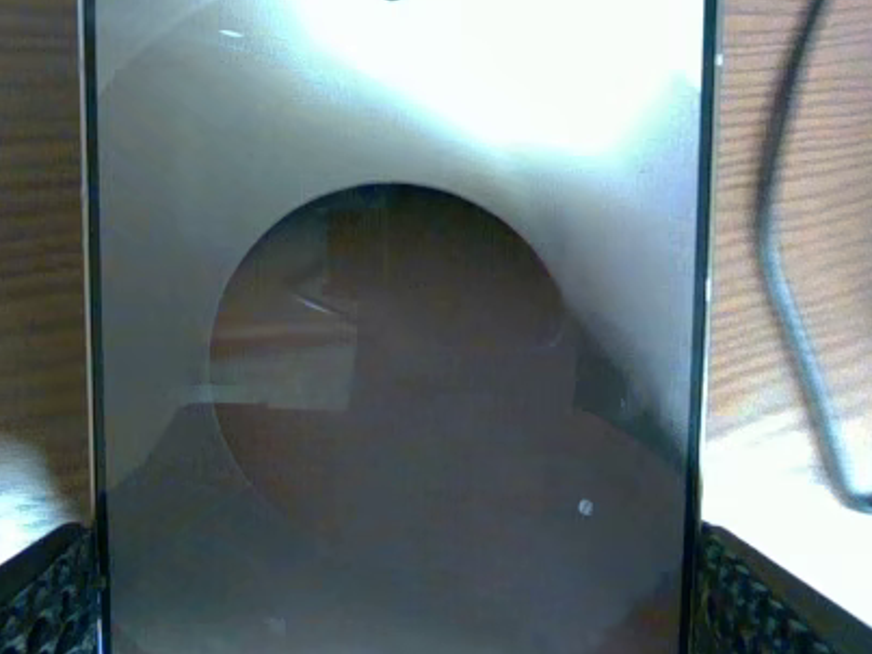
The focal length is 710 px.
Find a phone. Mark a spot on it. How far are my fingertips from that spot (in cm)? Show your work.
Where the fingertips would meet: at (390, 570), depth ≈ 9.5 cm
Phone: at (399, 122), depth ≈ 8.2 cm
Ahead = object depth − fingertip depth = 8.2 − 9.5 = -1.3 cm
Right of the fingertips ≈ 0.1 cm
Down from the fingertips ≈ -5.7 cm
Distance = √(ahead² + right² + down²) = √((-1.3)² + 0.1² + (-5.7)²) = 5.8 cm
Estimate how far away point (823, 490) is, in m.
0.253
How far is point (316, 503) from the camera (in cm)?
8.9
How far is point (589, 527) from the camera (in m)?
0.088
